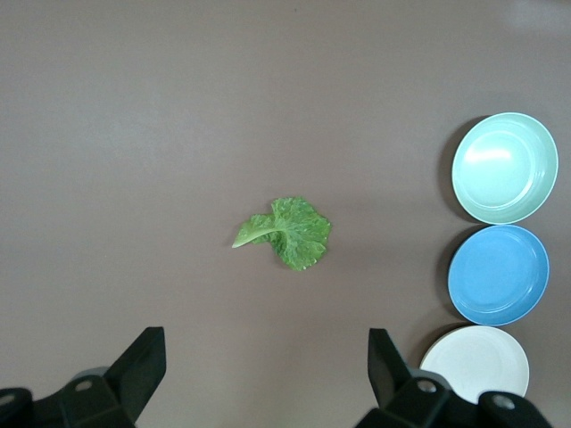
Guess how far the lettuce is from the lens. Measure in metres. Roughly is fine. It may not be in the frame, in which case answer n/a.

0.60

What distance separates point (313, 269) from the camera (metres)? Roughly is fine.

0.64

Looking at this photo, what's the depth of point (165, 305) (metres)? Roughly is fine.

0.63

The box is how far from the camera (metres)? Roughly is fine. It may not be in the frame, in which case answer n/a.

n/a

